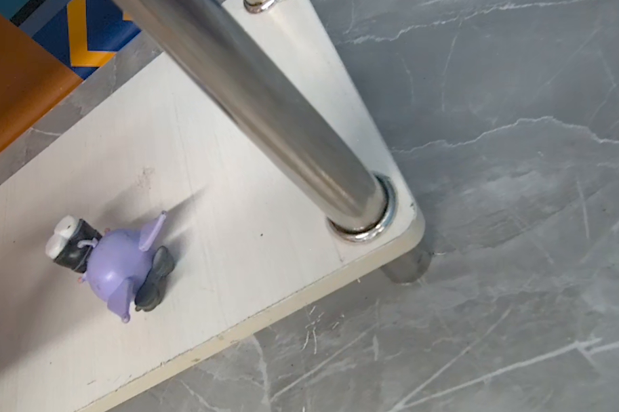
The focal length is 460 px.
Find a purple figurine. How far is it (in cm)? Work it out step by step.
Position in the image: (121, 263)
Opposite edges: (72, 270), (174, 266)
Size in pixels = √((174 − 72)² + (270 − 266)²) = 102 px
True size ≈ 5.0 cm
Distance from the camera = focal length × true size ÷ size in pixels = 460 × 5.0 ÷ 102 = 22.5 cm
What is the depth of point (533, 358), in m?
0.198
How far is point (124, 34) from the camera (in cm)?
51.9
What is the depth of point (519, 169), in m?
0.230
